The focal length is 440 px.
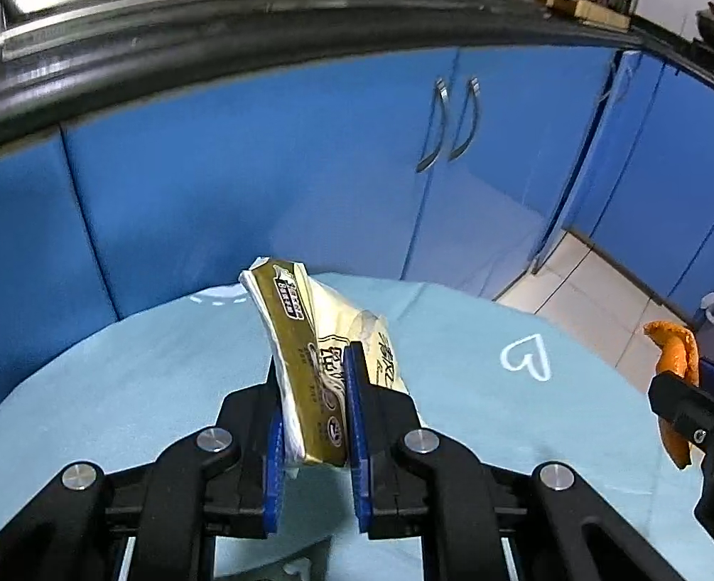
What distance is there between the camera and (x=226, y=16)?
0.769 ft

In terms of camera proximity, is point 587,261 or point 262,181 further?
point 587,261

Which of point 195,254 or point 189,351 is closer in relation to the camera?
point 189,351

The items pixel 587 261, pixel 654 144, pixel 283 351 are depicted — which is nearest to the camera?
pixel 283 351

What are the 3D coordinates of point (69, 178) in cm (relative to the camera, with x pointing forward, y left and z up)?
(20.9, 16.6, 6.2)

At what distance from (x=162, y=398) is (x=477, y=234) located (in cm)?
61.6

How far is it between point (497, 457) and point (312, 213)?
25.6 centimetres

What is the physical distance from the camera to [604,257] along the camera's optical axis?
1.449 metres

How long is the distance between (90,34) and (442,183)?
436 millimetres

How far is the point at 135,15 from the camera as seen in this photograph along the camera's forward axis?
214 millimetres

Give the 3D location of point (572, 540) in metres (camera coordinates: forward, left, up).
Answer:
(0.053, -0.033, -0.038)

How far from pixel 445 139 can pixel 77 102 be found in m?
0.390

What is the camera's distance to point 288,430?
0.296 ft

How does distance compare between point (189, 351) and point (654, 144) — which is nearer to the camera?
point (189, 351)

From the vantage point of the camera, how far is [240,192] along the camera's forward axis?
31.3 cm

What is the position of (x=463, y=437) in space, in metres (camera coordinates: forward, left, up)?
(0.267, -0.070, -0.095)

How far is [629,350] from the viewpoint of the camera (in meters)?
1.155

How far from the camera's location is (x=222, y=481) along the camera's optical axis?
0.226ft

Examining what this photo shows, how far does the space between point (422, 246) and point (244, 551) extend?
1.563 ft

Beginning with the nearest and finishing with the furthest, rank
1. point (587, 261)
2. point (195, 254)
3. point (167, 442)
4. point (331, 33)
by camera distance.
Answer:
point (167, 442) → point (331, 33) → point (195, 254) → point (587, 261)

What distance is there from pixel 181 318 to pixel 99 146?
0.465 ft

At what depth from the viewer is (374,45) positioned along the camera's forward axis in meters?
0.307

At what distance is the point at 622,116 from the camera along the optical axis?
1.149m
